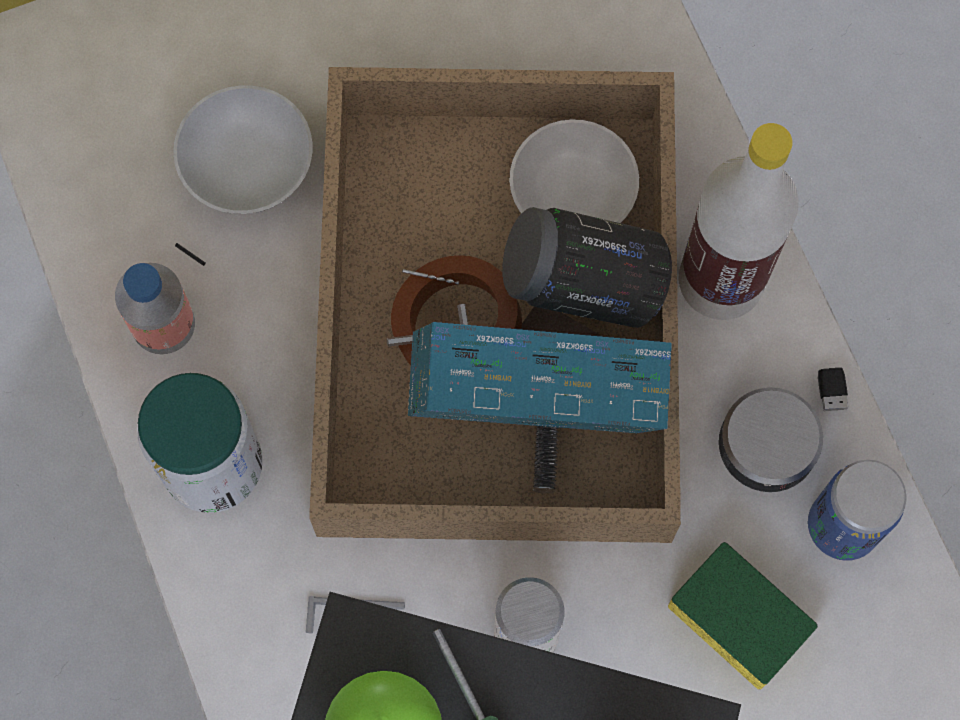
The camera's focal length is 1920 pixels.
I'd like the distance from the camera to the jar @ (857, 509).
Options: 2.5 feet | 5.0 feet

5.0 feet

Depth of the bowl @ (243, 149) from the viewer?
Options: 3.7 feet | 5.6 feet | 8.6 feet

5.6 feet

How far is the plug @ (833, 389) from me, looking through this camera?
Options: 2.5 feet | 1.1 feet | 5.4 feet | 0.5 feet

5.4 feet

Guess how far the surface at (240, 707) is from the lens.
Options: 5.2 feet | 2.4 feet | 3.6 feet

5.2 feet

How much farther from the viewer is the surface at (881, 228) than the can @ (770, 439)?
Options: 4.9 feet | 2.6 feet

2.6 feet

